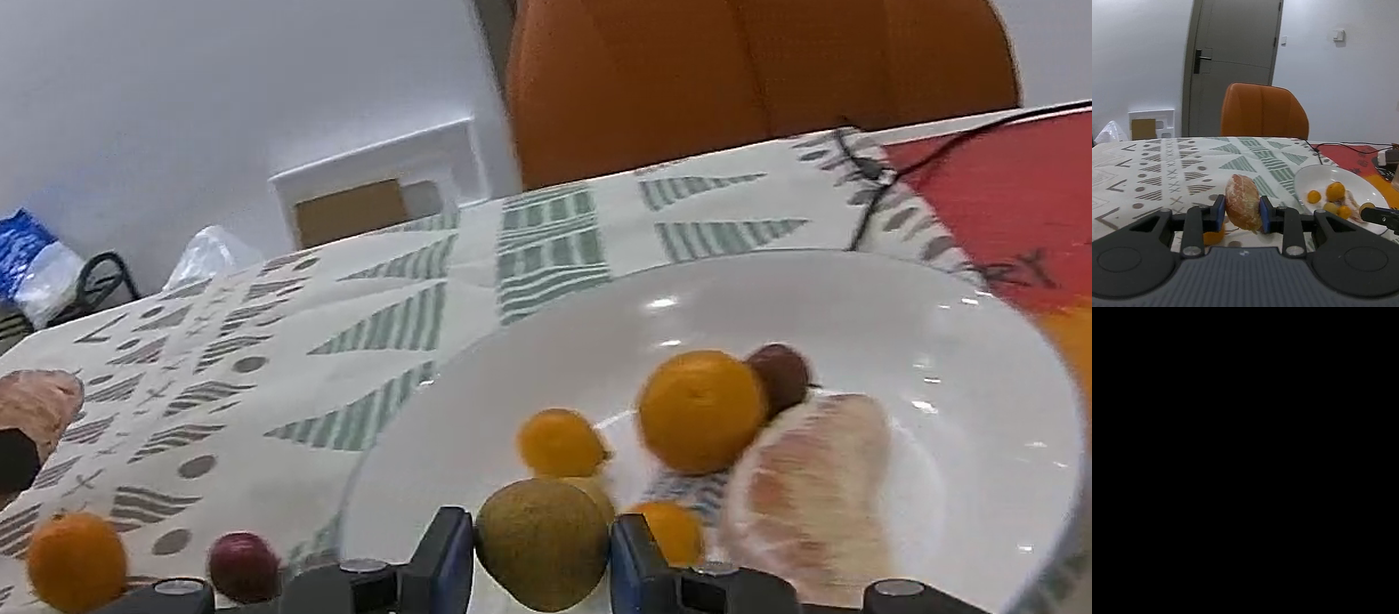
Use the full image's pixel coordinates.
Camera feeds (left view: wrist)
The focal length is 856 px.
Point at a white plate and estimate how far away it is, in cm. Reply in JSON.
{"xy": [1014, 372], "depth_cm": 21.1}
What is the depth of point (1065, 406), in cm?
18.6
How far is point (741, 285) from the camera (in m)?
0.30
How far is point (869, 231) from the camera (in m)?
0.37
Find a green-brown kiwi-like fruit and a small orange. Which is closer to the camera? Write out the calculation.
Green-brown kiwi-like fruit: pixel (543, 544), depth: about 13.1 cm
Small orange: pixel (561, 443), depth: about 26.4 cm
Comparison: 13.1 < 26.4
Closer: green-brown kiwi-like fruit
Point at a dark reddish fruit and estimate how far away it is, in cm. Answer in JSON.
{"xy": [782, 374], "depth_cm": 25.2}
